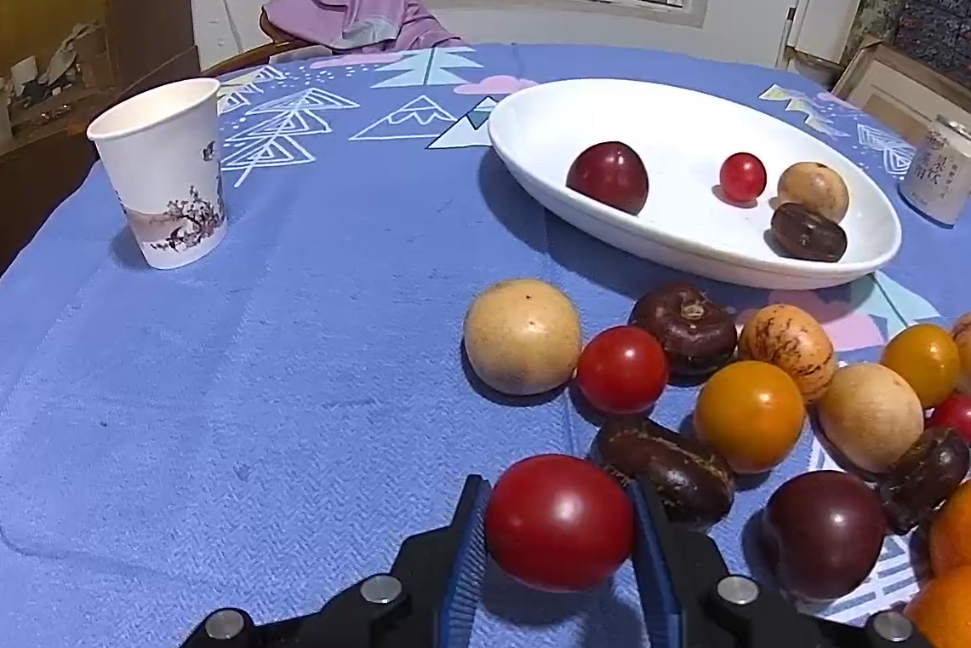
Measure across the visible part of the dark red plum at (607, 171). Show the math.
Physical size ≈ 3.7 cm
Opposite edges: (576, 158), (649, 189)
Size in pixels = √((649 − 576)² + (189 − 158)²) = 79 px
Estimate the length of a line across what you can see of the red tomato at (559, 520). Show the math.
Physical size ≈ 3.0 cm
Opposite edges: (559, 454), (559, 592)
Size in pixels = 592 − 454 = 138 px
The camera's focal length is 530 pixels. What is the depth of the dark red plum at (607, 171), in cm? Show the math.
Depth = focal length × physical size / size in pixels = 530 × 3.7 / 79 = 24.8 cm
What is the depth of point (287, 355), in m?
0.18
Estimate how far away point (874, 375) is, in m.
0.17
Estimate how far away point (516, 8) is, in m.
1.14
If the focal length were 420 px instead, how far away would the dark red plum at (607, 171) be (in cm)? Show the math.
Depth = focal length × physical size / size in pixels = 420 × 3.7 / 79 = 19.7 cm
